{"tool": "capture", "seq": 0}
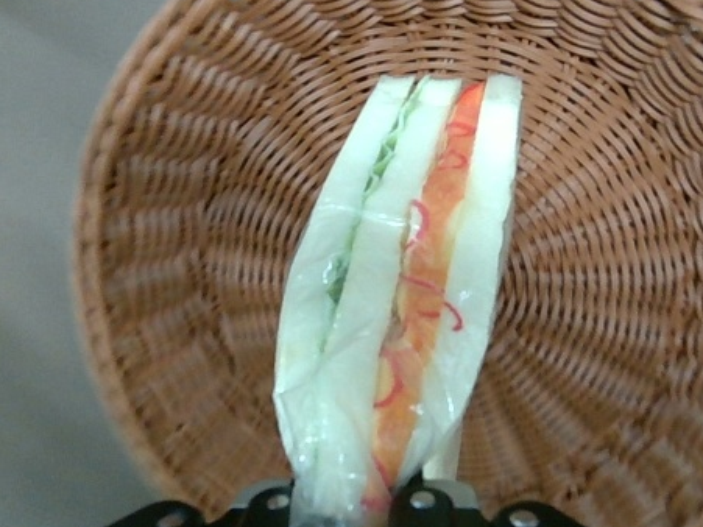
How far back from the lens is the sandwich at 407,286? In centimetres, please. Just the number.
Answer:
14.4
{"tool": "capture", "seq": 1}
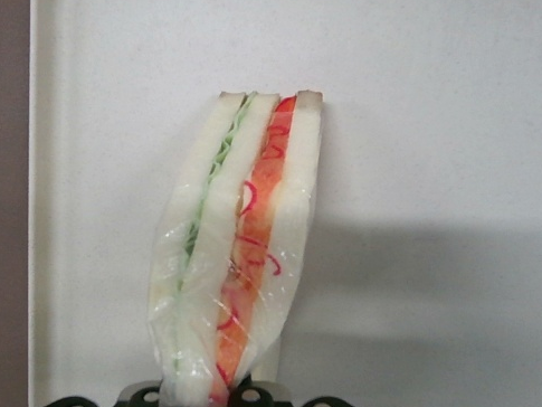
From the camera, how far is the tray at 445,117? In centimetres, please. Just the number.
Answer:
20.0
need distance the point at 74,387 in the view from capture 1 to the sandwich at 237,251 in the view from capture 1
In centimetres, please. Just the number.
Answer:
15.2
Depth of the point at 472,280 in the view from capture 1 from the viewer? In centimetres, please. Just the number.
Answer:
20.7
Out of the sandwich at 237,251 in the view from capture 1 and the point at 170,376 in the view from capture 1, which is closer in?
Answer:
point at 170,376 in the view from capture 1
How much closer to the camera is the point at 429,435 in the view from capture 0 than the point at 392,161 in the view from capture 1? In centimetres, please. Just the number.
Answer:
7.6
